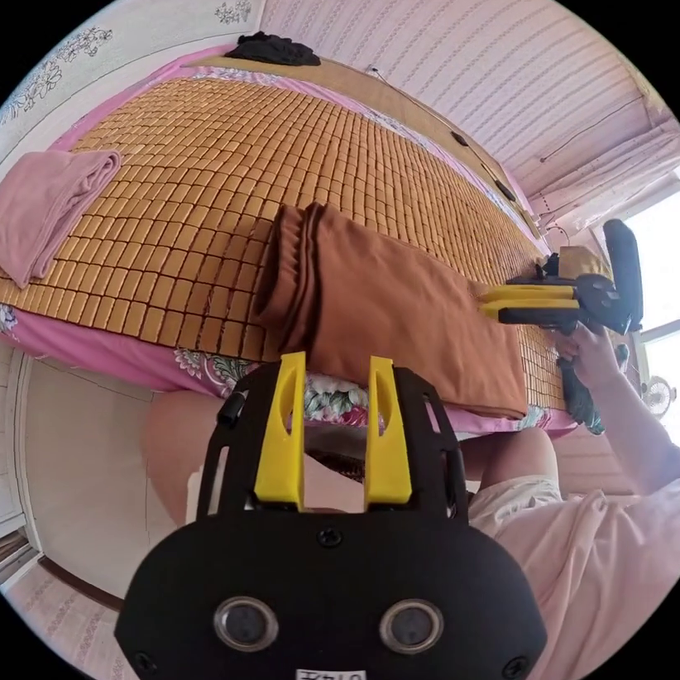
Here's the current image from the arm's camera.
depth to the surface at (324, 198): 41cm
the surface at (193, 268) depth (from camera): 27cm
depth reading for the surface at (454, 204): 65cm
